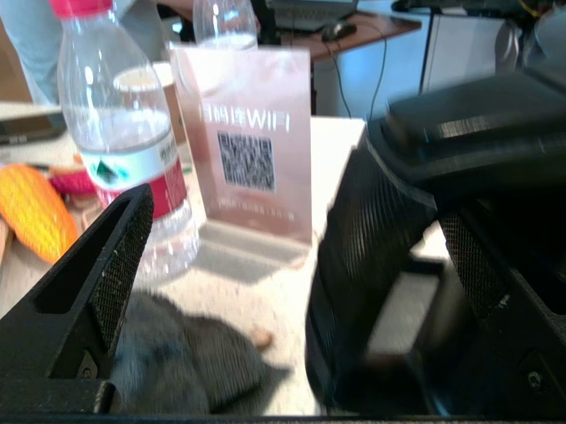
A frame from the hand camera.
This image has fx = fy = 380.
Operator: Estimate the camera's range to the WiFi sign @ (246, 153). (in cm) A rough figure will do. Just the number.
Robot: 28
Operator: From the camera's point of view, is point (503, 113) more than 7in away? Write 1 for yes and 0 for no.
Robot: 0
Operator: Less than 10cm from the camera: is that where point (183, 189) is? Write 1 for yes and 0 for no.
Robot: 0
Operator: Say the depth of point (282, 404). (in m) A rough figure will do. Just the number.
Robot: 0.22
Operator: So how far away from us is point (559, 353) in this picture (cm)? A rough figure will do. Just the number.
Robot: 7
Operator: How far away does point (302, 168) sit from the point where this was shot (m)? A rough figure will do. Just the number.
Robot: 0.27
